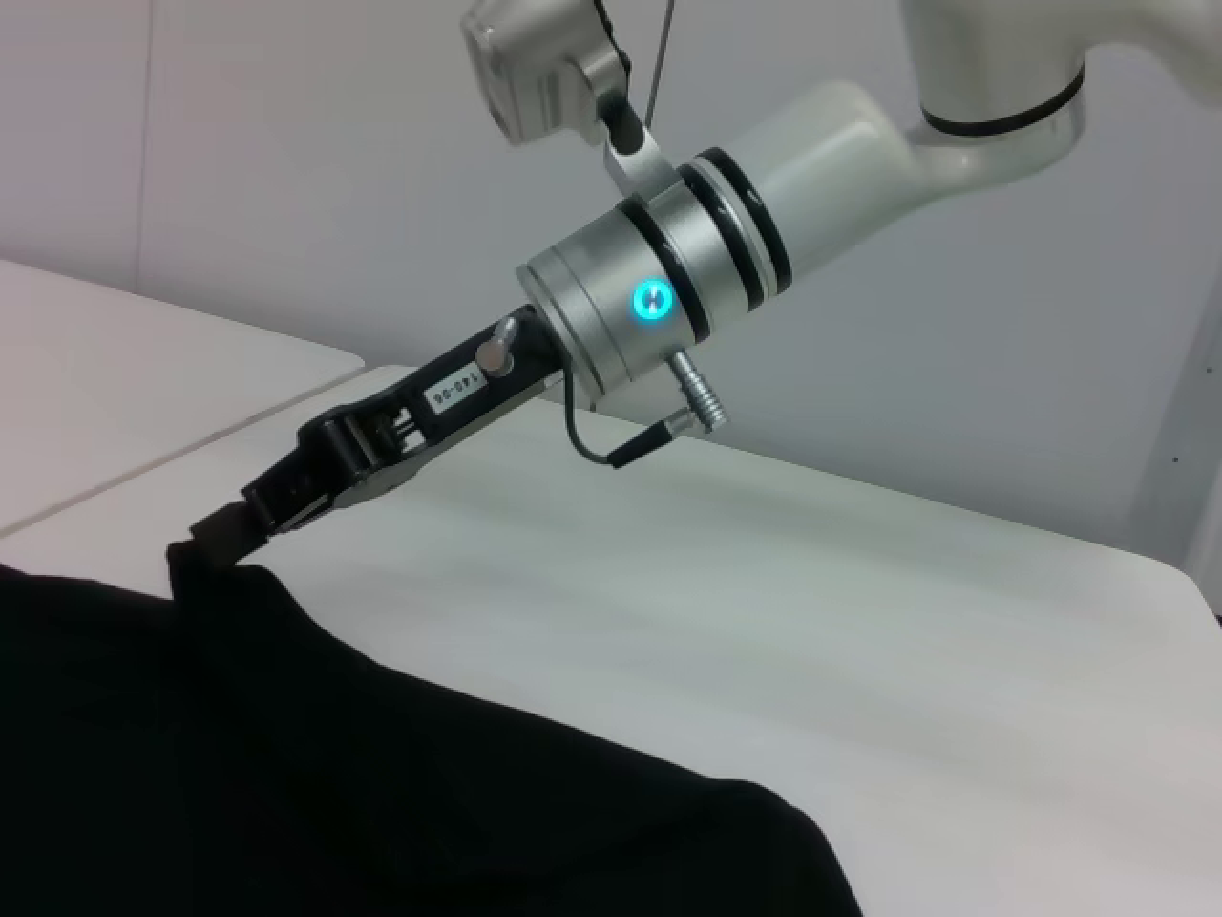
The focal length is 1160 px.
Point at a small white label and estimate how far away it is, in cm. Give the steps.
Pixel: (468, 381)
Edge pixels: (429, 404), (481, 372)
Span in the image = √((481 − 429)² + (404 − 372)²) = 61 px
Physical span ≈ 2.2 cm
Depth = focal length × physical span ÷ span in the image = 1160 × 2.2 ÷ 61 = 41.8 cm
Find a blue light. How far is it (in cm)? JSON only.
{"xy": [655, 295], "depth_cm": 40.3}
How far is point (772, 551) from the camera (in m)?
0.68
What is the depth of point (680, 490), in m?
0.75
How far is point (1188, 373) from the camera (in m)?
0.81
